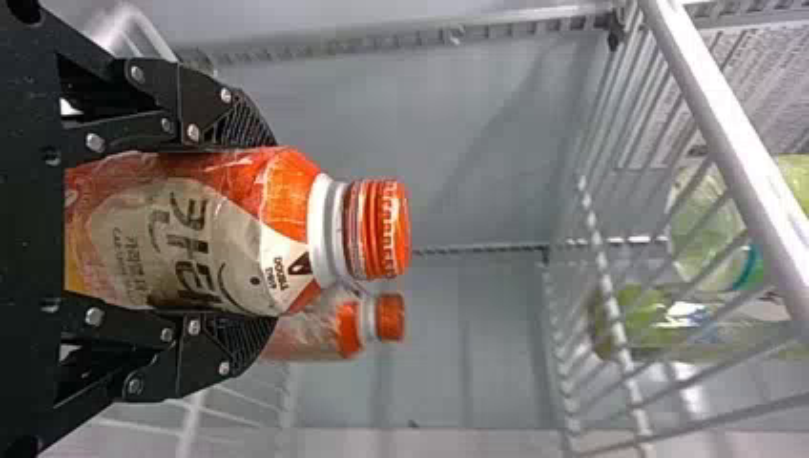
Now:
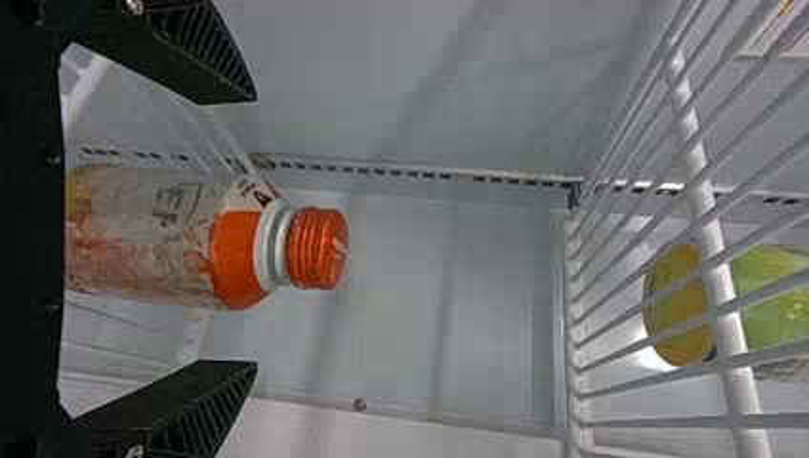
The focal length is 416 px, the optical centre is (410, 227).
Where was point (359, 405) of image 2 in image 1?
[412, 423]
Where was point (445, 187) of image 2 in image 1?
[453, 258]
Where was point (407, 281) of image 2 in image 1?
[435, 330]
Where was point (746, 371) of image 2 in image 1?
[625, 353]
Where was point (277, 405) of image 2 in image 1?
[356, 433]
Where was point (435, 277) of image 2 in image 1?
[455, 325]
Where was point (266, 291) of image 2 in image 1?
[364, 346]
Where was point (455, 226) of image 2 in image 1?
[463, 285]
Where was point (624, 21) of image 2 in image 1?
[550, 159]
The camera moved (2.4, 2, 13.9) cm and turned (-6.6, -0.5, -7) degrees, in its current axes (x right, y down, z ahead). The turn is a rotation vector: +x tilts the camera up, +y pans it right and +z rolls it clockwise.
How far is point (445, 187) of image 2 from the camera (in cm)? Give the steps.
In image 1: (453, 258)
Lens distortion: small
Without the rotation = (453, 258) rotated by (6.6, 0.5, 7) degrees = (455, 215)
Disparity in y = 215 − 187 = 28 px
Pixels from centre = 215 − 227 = -12 px
Depth = (focal length × move down − pixels from centre × move ahead) / disparity = (416 × 2 − (-12) × 13.9) / 28 = (832 − (-166.8)) / 28 = 998.8 / 28 = 35.7 cm
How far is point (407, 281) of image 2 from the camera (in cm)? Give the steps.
In image 1: (435, 330)
Lens distortion: small
Without the rotation = (435, 330) rotated by (6.6, 0.5, 7) degrees = (428, 283)
Disparity in x = 428 − 407 = 21 px
Pixels from centre = 428 − 410 = 18 px
Depth = (focal length × move right − pixels from centre × move ahead) / disparity = (416 × 2.4 − 18 × 13.9) / 21 = (998.4 − 250.2) / 21 = 748.2 / 21 = 35.6 cm
